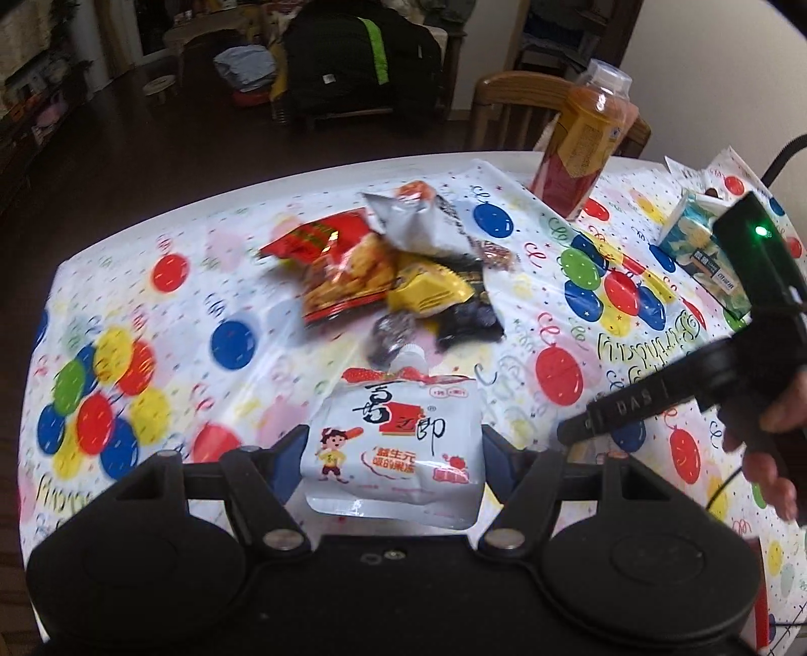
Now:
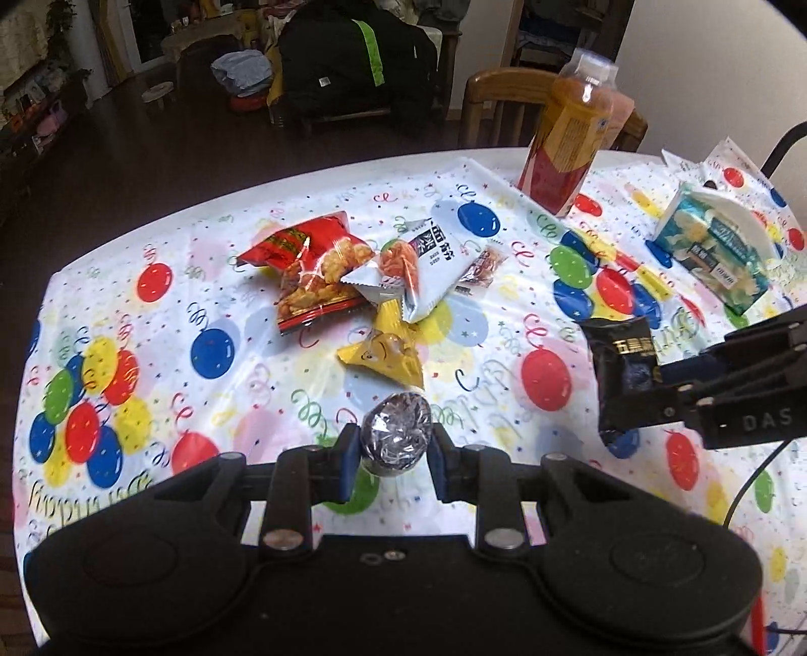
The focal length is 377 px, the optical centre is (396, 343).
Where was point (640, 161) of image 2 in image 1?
[645, 167]
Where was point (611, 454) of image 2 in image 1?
[618, 448]
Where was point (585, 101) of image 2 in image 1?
[599, 110]
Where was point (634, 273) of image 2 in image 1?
[640, 276]
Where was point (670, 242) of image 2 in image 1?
[674, 248]
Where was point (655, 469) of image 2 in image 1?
[661, 462]
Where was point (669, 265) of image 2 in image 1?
[672, 270]
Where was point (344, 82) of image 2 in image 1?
[349, 80]
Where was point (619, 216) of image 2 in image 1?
[625, 220]
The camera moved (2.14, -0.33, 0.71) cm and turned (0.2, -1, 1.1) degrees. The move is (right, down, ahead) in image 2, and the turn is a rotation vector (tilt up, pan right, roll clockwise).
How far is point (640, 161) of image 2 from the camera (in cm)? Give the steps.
Same point in image 1: (645, 167)
Lens distortion: too large to triangulate
Depth ~ 48.7 cm
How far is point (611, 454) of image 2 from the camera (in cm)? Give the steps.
Same point in image 1: (618, 448)
Lens distortion: too large to triangulate
Depth ~ 24.4 cm
